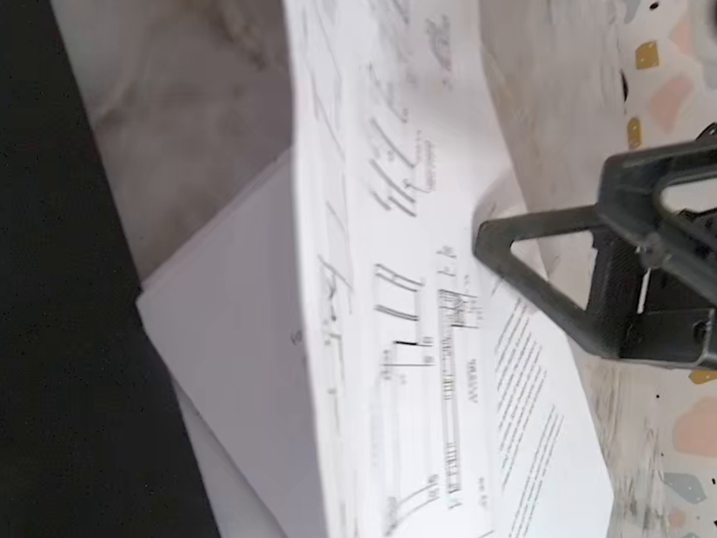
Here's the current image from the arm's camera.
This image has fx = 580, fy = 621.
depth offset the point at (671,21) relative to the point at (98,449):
429 millimeters
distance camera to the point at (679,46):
532 millimeters
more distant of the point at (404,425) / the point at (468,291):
the point at (468,291)
